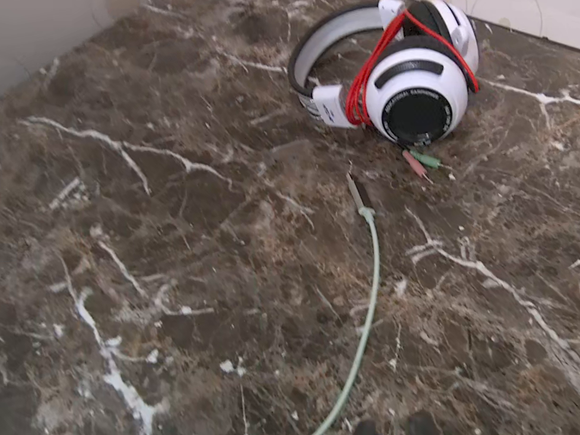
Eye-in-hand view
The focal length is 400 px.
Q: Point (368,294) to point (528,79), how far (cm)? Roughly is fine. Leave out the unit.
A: 31
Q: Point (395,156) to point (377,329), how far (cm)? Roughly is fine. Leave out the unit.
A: 17
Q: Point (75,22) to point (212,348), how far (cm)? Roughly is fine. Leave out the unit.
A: 58
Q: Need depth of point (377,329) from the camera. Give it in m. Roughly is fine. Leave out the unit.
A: 0.31
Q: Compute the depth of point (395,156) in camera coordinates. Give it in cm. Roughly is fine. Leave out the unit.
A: 40
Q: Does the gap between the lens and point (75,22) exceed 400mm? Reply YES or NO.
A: YES
